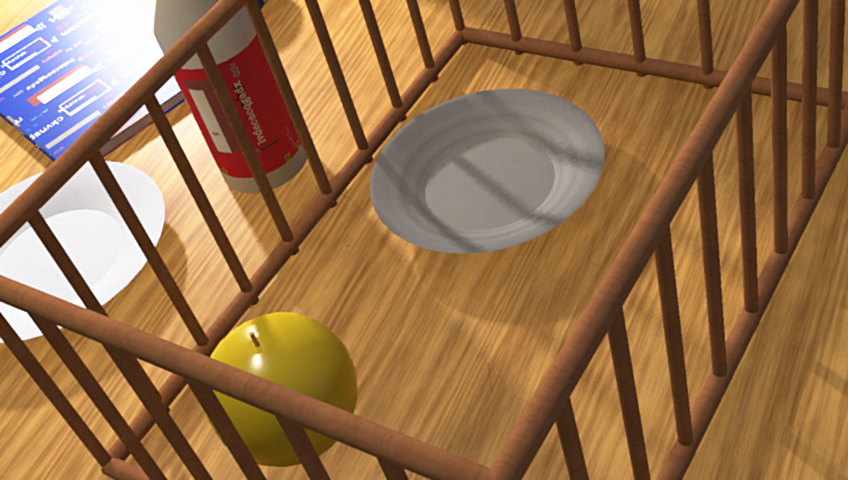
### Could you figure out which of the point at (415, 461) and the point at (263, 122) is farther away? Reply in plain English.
The point at (263, 122) lies farther out.

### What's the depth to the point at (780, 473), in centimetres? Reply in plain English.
Roughly 56.4 cm from the viewpoint.

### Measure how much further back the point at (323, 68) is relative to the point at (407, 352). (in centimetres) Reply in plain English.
21.8 cm farther.

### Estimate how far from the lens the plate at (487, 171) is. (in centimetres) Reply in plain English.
I'd say 75.9 cm.

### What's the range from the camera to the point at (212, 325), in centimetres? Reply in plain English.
I'd say 70.6 cm.

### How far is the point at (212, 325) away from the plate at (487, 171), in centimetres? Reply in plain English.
Around 20.6 cm.

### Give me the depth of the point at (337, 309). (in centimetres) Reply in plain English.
Maybe 70.9 cm.

